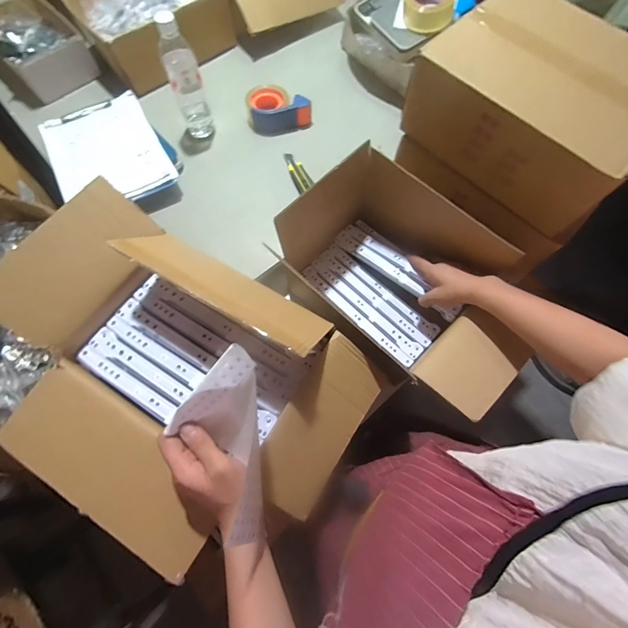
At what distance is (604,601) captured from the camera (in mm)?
162

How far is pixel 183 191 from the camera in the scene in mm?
736

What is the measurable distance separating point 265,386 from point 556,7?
2.294 ft

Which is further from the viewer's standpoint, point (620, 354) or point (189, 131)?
point (189, 131)

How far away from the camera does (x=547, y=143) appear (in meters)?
0.422

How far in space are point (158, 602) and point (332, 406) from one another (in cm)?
121.0

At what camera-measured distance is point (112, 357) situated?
49.2 cm

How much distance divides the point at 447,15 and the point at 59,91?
93.8 cm

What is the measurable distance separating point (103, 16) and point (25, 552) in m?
1.415

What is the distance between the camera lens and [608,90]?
16.69 inches

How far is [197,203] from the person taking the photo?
0.732 metres

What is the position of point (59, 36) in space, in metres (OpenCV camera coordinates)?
(-0.607, -0.663, 0.801)

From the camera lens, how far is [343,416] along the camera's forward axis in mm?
485

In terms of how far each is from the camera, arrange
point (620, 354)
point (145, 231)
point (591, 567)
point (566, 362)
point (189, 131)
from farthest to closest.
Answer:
point (189, 131) → point (145, 231) → point (566, 362) → point (620, 354) → point (591, 567)

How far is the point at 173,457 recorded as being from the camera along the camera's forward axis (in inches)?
14.09

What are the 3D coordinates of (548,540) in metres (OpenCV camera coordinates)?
(0.140, 0.135, 0.201)

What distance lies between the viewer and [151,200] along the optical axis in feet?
2.308

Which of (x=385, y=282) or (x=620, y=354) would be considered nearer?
(x=620, y=354)

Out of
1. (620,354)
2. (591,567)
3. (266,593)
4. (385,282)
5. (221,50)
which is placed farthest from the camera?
(221,50)

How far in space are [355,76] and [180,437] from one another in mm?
968

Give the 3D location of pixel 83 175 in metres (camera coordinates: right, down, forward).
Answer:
(-0.474, -0.284, 0.689)

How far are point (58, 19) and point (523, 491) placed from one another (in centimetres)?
130.8
